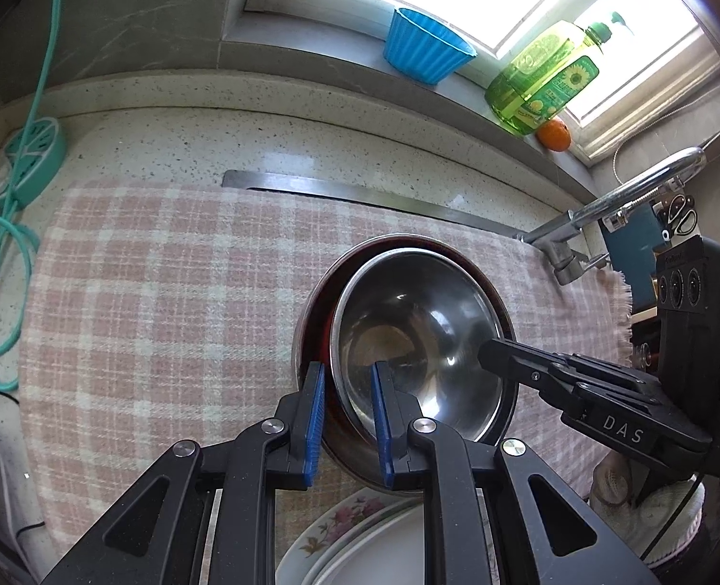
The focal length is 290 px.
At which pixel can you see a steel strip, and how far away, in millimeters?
(355, 192), 281 millimeters

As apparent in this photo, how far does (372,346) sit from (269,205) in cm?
13.3

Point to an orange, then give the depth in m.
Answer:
(554,134), 0.348 m

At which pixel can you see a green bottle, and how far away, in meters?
[542,82], 0.250 meters

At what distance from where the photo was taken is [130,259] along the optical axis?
15.3 centimetres

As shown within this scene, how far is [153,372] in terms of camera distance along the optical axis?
0.143m

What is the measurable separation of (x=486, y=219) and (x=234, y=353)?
13.50 inches

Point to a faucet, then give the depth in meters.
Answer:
[594, 206], 0.261 meters

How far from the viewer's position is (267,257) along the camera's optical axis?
0.197 metres

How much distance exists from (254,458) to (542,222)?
542 millimetres

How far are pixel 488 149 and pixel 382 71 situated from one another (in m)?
0.190

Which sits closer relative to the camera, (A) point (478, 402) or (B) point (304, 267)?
(A) point (478, 402)

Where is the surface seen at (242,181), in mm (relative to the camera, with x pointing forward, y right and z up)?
(236, -105, 101)

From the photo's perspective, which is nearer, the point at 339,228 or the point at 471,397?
the point at 471,397

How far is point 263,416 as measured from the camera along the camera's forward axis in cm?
16.4

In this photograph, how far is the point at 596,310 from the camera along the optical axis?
0.400 metres

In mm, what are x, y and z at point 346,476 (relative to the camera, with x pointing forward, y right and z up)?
(172, -8, -126)

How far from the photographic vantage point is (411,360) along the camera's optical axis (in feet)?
0.552

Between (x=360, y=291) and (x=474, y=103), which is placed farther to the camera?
(x=474, y=103)

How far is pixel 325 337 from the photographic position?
0.122 metres

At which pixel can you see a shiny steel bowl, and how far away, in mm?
(418, 320), 171 mm

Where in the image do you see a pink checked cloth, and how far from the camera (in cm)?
[164, 287], 16.0 cm

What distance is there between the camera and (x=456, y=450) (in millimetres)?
67
